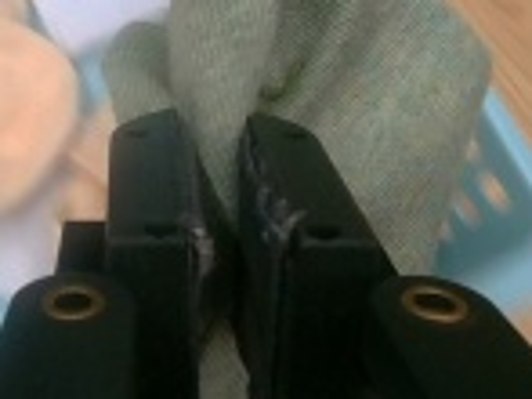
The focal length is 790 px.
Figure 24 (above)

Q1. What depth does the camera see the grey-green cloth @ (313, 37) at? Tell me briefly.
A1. 13.3 cm.

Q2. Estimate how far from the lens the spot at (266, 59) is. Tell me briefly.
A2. It's 11.3 cm away.

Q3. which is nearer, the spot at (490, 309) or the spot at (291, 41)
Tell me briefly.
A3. The spot at (490, 309), by the look of it.

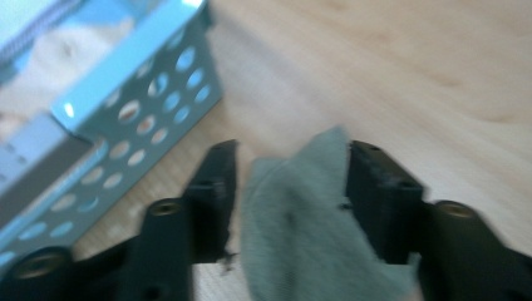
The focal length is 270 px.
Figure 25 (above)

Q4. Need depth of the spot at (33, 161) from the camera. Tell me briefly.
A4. The depth is 7.1 cm.

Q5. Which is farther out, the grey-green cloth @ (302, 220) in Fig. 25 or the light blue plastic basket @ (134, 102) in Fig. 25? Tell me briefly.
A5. The grey-green cloth lies farther out.

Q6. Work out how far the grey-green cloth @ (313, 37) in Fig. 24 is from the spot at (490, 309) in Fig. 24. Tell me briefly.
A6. That's roughly 6.9 cm.

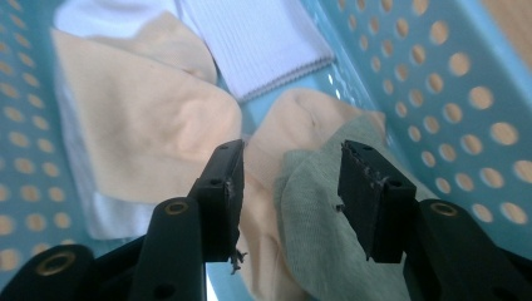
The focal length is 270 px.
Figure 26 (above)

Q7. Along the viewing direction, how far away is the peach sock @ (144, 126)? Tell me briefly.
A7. The depth is 15.5 cm.

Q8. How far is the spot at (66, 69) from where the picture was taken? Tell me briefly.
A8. Roughly 14.7 cm.

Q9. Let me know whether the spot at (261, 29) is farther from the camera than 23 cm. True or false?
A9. False

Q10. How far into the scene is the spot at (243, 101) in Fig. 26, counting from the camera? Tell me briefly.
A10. 17.4 cm, roughly.

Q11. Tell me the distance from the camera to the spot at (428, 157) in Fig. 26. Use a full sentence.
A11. The camera is 14.3 cm from the spot at (428, 157) in Fig. 26.

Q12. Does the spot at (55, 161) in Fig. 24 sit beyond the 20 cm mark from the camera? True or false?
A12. True

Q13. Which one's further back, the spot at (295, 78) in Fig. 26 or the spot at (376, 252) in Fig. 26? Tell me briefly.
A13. That's the spot at (295, 78) in Fig. 26.

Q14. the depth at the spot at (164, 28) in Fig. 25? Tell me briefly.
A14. Estimated at 9.0 cm.

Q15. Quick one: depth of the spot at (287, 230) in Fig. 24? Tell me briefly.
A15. I'd say 8.2 cm.

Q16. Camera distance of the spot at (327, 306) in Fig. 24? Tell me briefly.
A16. Maybe 8.1 cm.

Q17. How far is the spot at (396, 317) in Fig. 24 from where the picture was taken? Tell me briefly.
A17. Roughly 7.4 cm from the viewpoint.

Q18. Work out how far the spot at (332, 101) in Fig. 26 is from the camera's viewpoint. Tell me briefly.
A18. Roughly 16.8 cm.

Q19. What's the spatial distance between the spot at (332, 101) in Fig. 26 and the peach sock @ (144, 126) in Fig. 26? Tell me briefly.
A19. They're about 11.2 cm apart.

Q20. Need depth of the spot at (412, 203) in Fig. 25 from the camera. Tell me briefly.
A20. 7.0 cm, roughly.

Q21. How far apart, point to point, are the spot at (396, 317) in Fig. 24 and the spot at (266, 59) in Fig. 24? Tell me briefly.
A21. Roughly 5.1 cm in a straight line.

